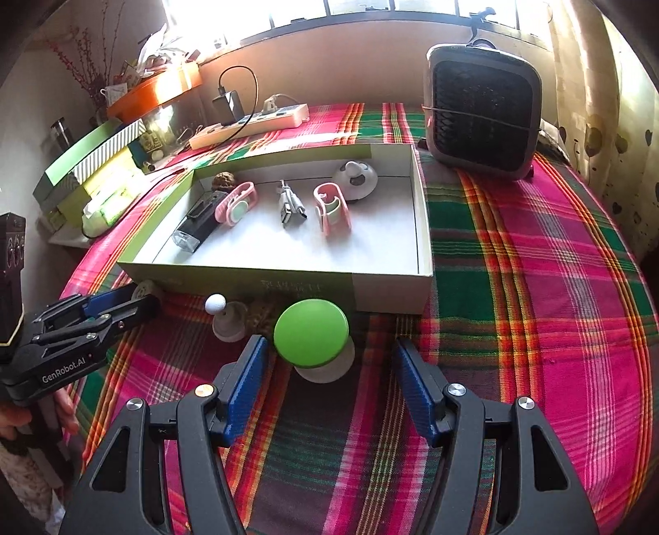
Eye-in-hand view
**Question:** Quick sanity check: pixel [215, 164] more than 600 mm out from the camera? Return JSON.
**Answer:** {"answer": false}

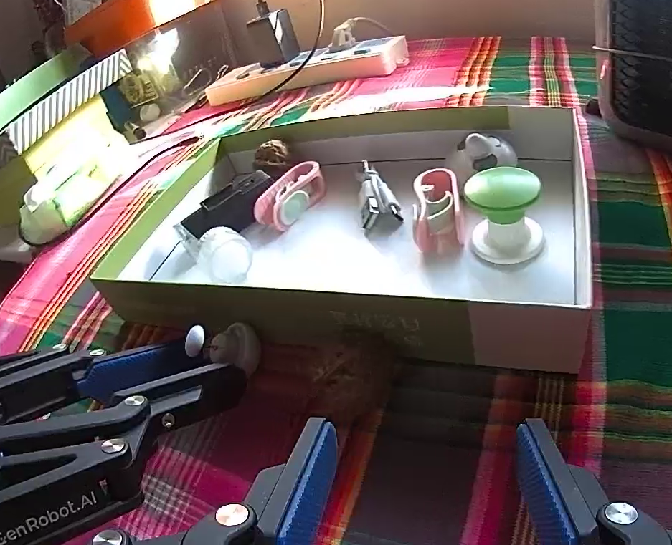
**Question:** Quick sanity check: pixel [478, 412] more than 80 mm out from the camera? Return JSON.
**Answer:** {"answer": true}

